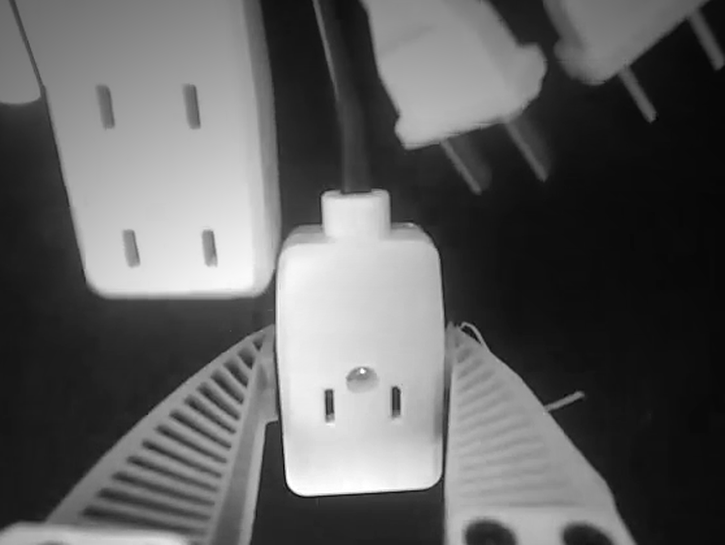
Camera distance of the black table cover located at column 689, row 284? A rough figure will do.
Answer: 115 mm
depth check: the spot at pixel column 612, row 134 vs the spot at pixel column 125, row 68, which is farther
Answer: The spot at pixel column 612, row 134
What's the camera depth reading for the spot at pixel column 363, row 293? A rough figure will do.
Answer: 103 mm
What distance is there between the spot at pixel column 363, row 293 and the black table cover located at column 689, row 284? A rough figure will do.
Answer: 64 mm
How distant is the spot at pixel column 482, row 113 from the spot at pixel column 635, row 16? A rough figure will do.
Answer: 24 mm
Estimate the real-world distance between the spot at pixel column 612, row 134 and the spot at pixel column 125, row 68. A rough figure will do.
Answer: 77 mm
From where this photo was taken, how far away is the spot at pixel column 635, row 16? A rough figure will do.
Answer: 79 mm
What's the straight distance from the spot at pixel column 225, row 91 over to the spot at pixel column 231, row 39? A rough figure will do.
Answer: 7 mm
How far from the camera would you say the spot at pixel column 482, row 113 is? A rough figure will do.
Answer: 82 mm
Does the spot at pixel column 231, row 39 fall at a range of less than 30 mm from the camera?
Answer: Nope
